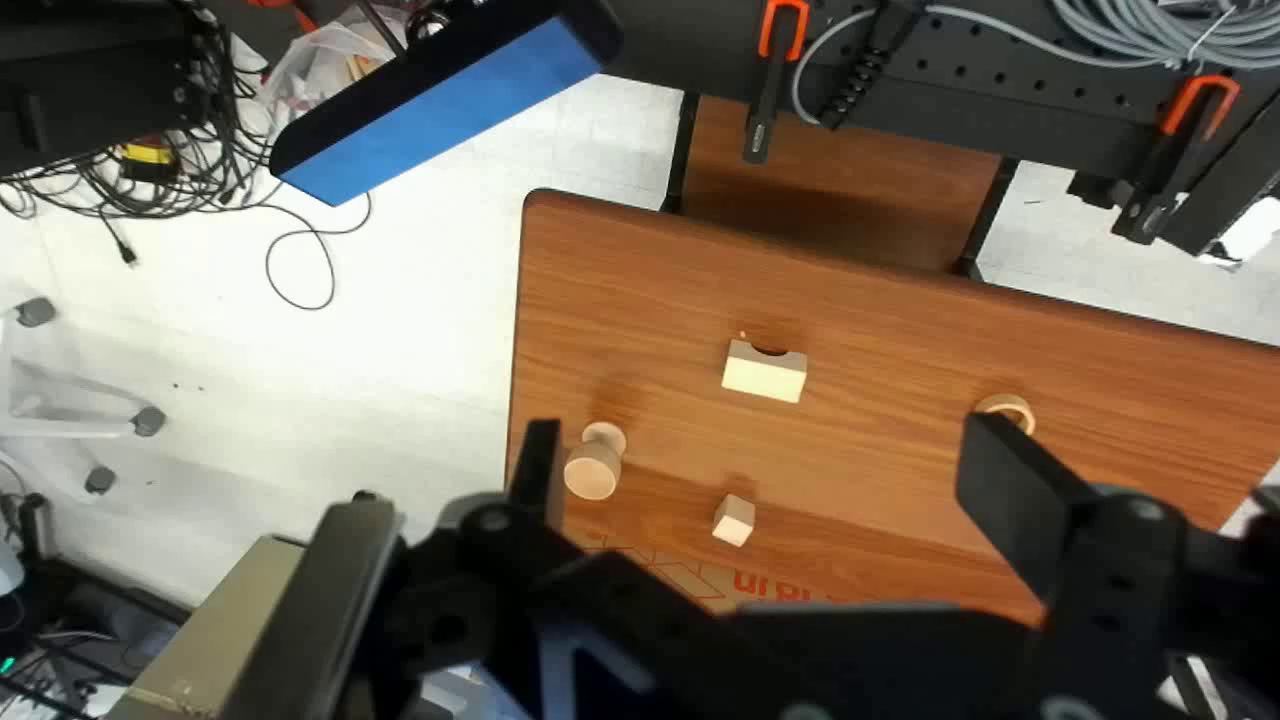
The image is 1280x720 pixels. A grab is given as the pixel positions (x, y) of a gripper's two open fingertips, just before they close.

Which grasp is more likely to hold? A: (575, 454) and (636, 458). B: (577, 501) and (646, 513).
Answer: A

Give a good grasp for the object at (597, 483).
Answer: [[562, 461], [647, 454]]

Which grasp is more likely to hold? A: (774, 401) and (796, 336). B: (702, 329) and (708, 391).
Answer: A

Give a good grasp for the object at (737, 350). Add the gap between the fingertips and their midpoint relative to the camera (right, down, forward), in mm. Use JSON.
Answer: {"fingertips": [[749, 401], [786, 327]], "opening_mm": 78, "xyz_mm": [103, 4, 597]}

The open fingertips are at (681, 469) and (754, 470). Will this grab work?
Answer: No

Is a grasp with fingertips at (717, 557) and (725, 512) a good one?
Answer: No

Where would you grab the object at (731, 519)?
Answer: [[710, 502], [760, 522]]

